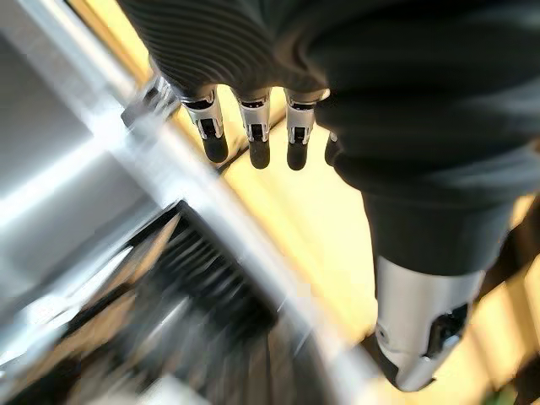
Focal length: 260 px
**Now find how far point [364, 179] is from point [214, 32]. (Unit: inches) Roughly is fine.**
2 in

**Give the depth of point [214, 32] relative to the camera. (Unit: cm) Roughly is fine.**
6 cm

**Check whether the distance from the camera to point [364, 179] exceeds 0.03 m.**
yes

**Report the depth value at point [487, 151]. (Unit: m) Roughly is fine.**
0.05 m

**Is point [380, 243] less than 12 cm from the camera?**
yes

